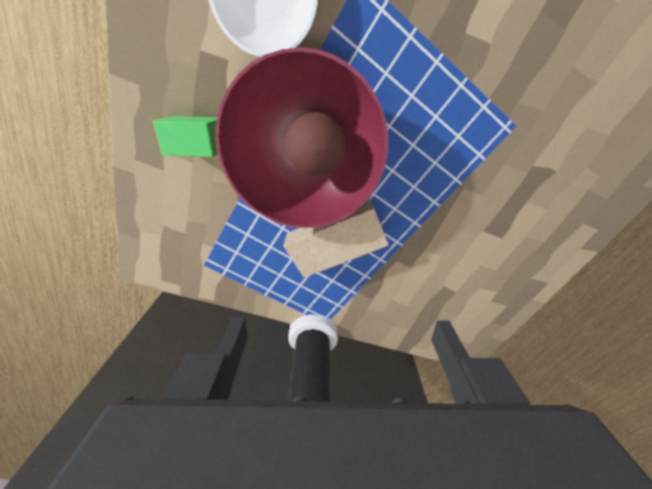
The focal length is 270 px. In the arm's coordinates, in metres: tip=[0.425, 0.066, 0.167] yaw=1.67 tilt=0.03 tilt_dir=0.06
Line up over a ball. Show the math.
Ball: at (315, 144)
Where the gripper would land: (332, 190)
Offset right in the picture ~ -0.021 m
Offset up in the picture ~ 0.065 m
Picture right, in the arm's axes = (cos(yaw), sin(yaw)) = (cos(1.67), sin(1.67)) = (-0.099, 0.995)
Picture up, in the arm's axes = (-sin(yaw), cos(yaw)) = (-0.995, -0.099)
Move = offset right * picture right + offset up * picture up = -0.021 * (-0.099, 0.995) + 0.065 * (-0.995, -0.099) = (-0.063, -0.027) m
New position = tip + move = (0.425, 0.066) + (-0.063, -0.027) = (0.362, 0.039) m
Length of the move = sqrt((-0.063)**2 + (-0.027)**2) = 0.069 m
Already lined up (within 0.02 m)? 0.069 >= 0.02, so no
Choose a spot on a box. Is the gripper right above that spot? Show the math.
Box: at (335, 241)
Where the gripper would land: (332, 190)
Offset right in the picture ~ 0.006 m
Offset up in the picture ~ -0.066 m
Picture right, in the arm's axes = (cos(yaw), sin(yaw)) = (cos(1.67), sin(1.67)) = (-0.099, 0.995)
Picture up, in the arm's axes = (-sin(yaw), cos(yaw)) = (-0.995, -0.099)
Move = offset right * picture right + offset up * picture up = 0.006 * (-0.099, 0.995) + (-0.066) * (-0.995, -0.099) = (0.065, 0.013) m
New position = tip + move = (0.425, 0.066) + (0.065, 0.013) = (0.490, 0.079) m
Length of the move = sqrt(0.065**2 + 0.013**2) = 0.066 m
Lined up (within 0.02 m)? 0.066 >= 0.02, so no
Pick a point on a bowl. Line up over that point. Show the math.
Bowl: at (268, 121)
Where the gripper would land: (332, 190)
Offset right in the picture ~ -0.080 m
Offset up in the picture ~ 0.078 m
Picture right, in the arm's axes = (cos(yaw), sin(yaw)) = (cos(1.67), sin(1.67)) = (-0.099, 0.995)
Picture up, in the arm's axes = (-sin(yaw), cos(yaw)) = (-0.995, -0.099)
Move = offset right * picture right + offset up * picture up = -0.080 * (-0.099, 0.995) + 0.078 * (-0.995, -0.099) = (-0.070, -0.087) m
New position = tip + move = (0.425, 0.066) + (-0.070, -0.087) = (0.355, -0.021) m
Length of the move = sqrt((-0.070)**2 + (-0.087)**2) = 0.112 m
Already lined up (within 0.02 m)? 0.112 >= 0.02, so no
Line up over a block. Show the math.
Block: at (187, 136)
Where the gripper would land: (332, 190)
Offset right in the picture ~ -0.159 m
Offset up in the picture ~ 0.066 m
Picture right, in the arm's axes = (cos(yaw), sin(yaw)) = (cos(1.67), sin(1.67)) = (-0.099, 0.995)
Picture up, in the arm's axes = (-sin(yaw), cos(yaw)) = (-0.995, -0.099)
Move = offset right * picture right + offset up * picture up = -0.159 * (-0.099, 0.995) + 0.066 * (-0.995, -0.099) = (-0.050, -0.165) m
New position = tip + move = (0.425, 0.066) + (-0.050, -0.165) = (0.375, -0.099) m
Length of the move = sqrt((-0.050)**2 + (-0.165)**2) = 0.172 m
Already lined up (within 0.02 m)? 0.172 >= 0.02, so no
